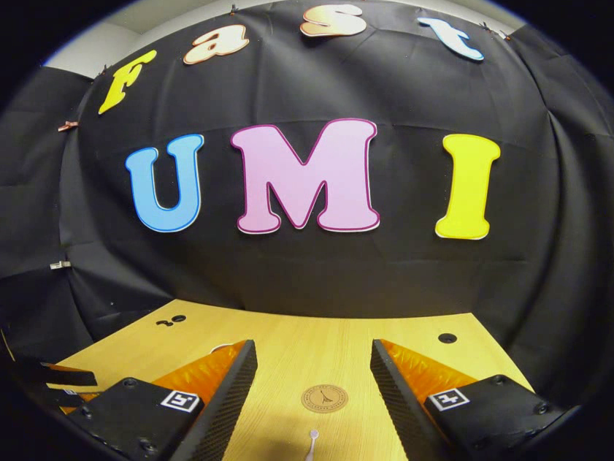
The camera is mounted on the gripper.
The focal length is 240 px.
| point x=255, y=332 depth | 0.604 m |
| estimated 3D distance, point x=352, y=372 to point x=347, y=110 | 0.684 m |
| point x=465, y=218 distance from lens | 0.502 m |
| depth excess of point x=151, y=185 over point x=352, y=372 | 0.187 m |
